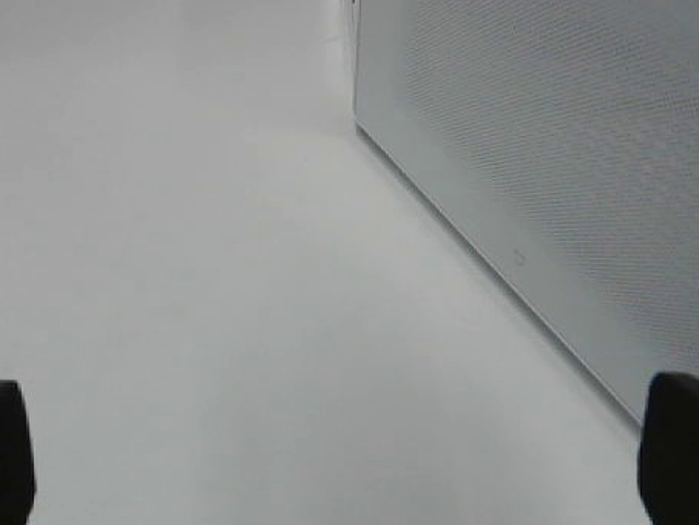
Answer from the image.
What's the z-distance of point (448, 355) from the camera? No need to be exact.

I'd estimate 43 cm.

Checking: how far is point (351, 374) from my camera right now? No need to be exact.

Somewhere near 42 cm.

What is the depth separation between point (511, 31) and point (293, 71), the farther of the two? No need to be exact.

Around 24 cm, I think.

Estimate the real-world distance between point (351, 374) and point (334, 450). No need to be exact.

approx 5 cm

Tell me the distance from the viewpoint to point (639, 90). No need to be exact.

It's about 30 cm away.

From this vantage point, how far off is point (334, 450)? No need to be exact.

About 40 cm from the camera.

How far into the scene is point (193, 491), counting from the camera? No need to be exact.

That's 38 cm.

